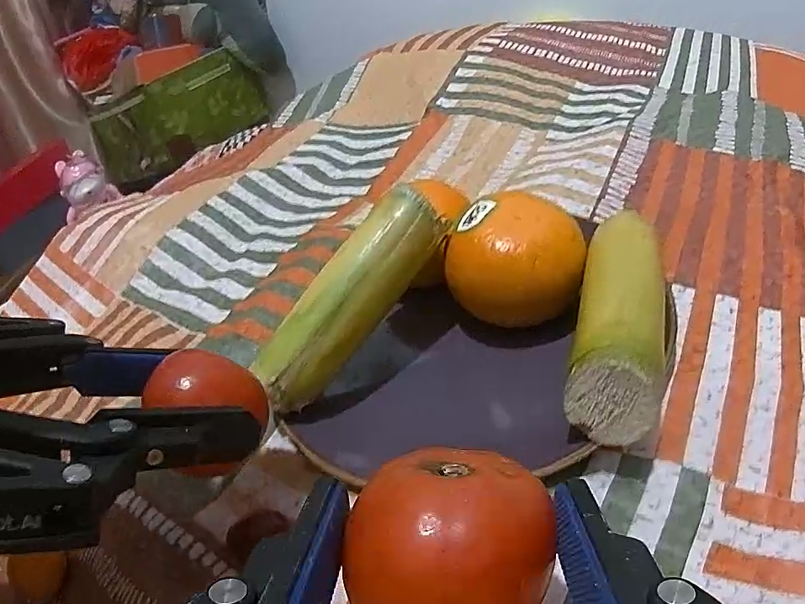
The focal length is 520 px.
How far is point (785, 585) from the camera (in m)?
0.142
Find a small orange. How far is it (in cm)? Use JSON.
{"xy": [515, 248], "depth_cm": 21.8}
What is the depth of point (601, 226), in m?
0.228
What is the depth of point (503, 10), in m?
1.099
